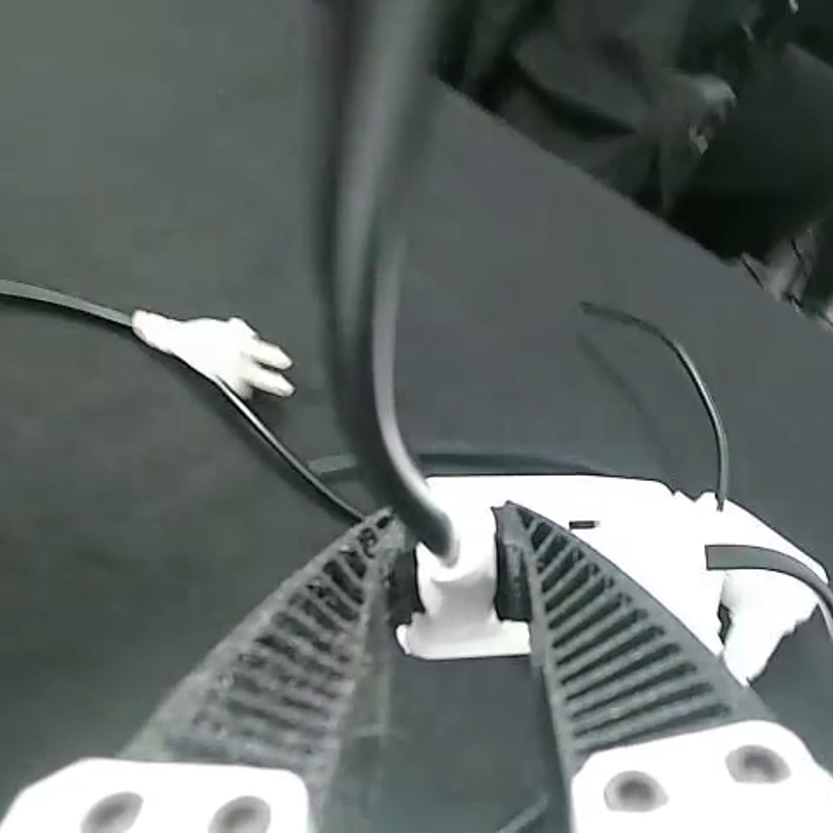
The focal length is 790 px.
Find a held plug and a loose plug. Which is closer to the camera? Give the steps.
Held plug: at (450, 599), depth: about 12.3 cm
Loose plug: at (207, 347), depth: about 26.4 cm
Compare the depths: 12.3 < 26.4
Closer to the camera: held plug
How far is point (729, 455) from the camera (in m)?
0.326
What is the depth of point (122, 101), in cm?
33.7
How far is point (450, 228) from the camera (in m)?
0.355
